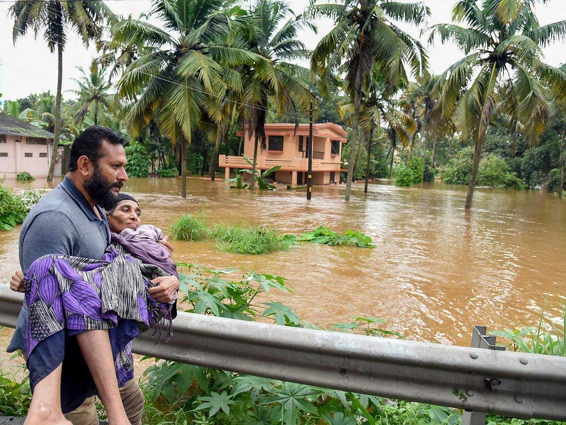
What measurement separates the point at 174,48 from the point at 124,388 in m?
19.4

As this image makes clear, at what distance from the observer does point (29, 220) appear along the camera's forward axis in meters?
1.79

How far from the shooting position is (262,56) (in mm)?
20820

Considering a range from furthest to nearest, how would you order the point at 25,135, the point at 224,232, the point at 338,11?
1. the point at 25,135
2. the point at 338,11
3. the point at 224,232

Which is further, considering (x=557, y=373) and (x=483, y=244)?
(x=483, y=244)

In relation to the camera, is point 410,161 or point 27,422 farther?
point 410,161

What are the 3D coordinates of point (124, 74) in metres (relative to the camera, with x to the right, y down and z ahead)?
(-6.27, -5.43, 18.17)

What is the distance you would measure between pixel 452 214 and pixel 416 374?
1894 cm

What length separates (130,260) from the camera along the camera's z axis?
6.11 ft

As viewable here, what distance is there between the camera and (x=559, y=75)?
17224 mm

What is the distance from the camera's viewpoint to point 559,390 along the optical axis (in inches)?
82.1

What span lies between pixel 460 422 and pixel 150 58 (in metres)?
19.2

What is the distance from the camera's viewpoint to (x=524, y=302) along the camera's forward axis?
7523mm

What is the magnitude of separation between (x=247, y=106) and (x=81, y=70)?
71.3 ft

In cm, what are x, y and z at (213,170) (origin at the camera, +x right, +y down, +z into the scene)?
(-522, -318, 3469)

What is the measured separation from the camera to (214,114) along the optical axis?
775 inches

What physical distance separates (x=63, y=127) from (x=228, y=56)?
24.1 meters

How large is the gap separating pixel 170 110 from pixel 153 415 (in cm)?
1686

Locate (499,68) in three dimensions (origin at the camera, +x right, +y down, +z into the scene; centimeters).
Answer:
(921, -613, 1947)

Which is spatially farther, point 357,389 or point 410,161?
point 410,161

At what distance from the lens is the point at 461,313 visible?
271 inches

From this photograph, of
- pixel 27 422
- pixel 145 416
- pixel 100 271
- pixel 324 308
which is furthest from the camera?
pixel 324 308

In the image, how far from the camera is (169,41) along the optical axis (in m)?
19.2
